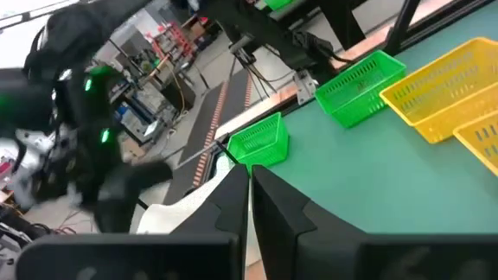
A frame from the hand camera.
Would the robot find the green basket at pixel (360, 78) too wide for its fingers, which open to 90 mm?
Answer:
Yes.
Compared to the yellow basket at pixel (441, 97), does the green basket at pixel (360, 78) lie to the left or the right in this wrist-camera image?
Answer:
Left.
